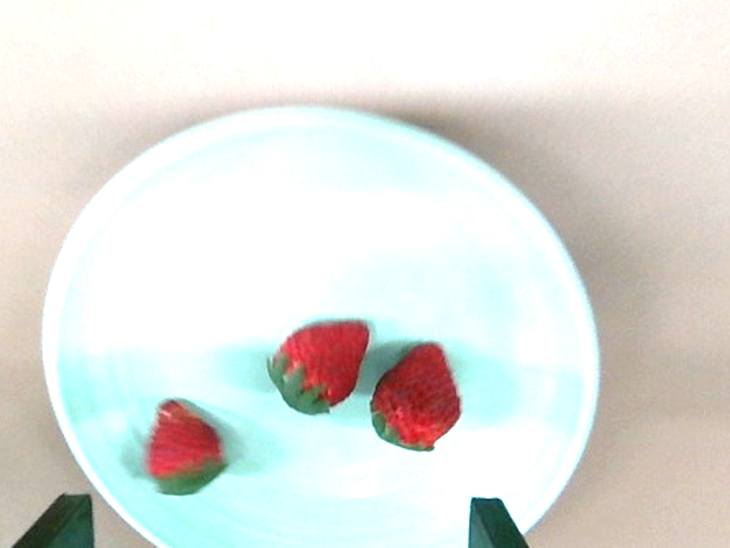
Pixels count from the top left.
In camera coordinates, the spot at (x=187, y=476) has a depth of 0.246 metres.
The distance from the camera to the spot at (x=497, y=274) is 0.229 metres.
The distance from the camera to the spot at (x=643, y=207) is 0.228 metres.
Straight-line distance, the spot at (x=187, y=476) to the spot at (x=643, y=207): 0.197 metres.
